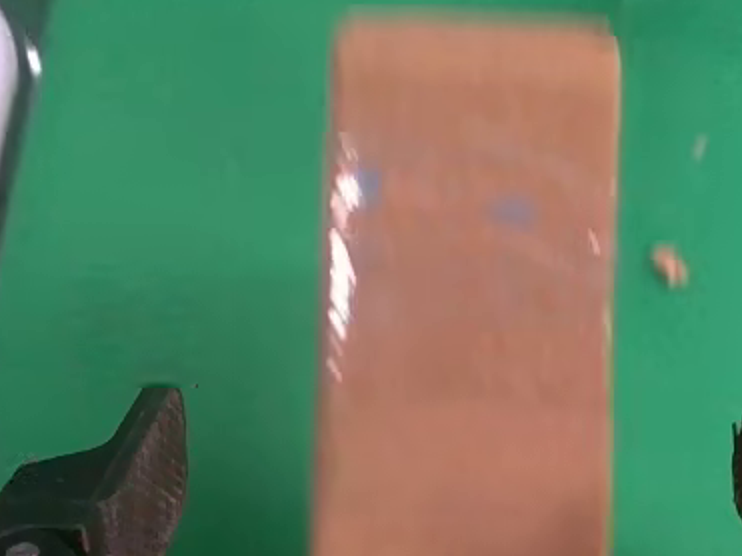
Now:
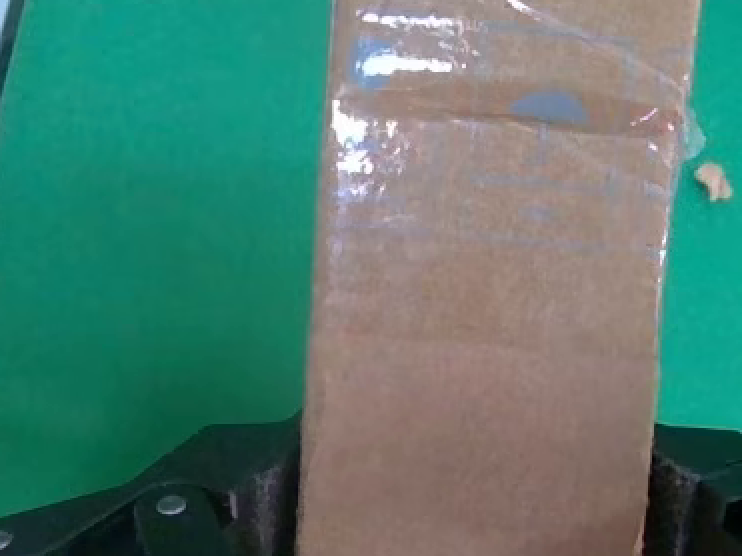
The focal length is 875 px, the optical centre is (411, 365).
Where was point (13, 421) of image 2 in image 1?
hidden
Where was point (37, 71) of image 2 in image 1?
[26, 212]
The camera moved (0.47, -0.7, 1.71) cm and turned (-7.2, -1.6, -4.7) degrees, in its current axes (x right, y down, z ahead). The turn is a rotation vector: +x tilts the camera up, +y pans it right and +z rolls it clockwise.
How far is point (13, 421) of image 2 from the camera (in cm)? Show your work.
Match in image 1: hidden, so can't triangulate
Estimated depth ≈ 40.4 cm
